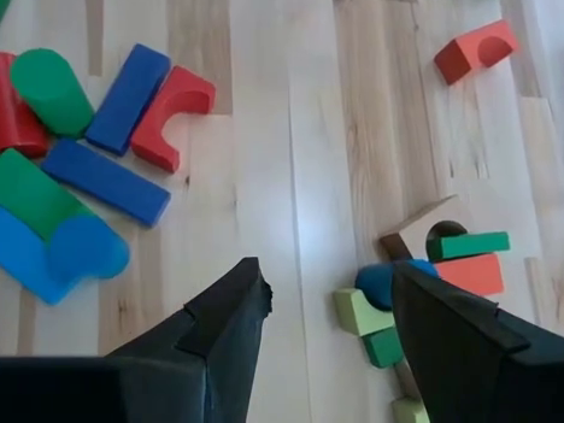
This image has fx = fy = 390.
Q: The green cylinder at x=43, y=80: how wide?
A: 2.9 cm
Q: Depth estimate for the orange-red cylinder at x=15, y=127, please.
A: 22.7 cm
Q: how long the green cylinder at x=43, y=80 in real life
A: 5.2 cm
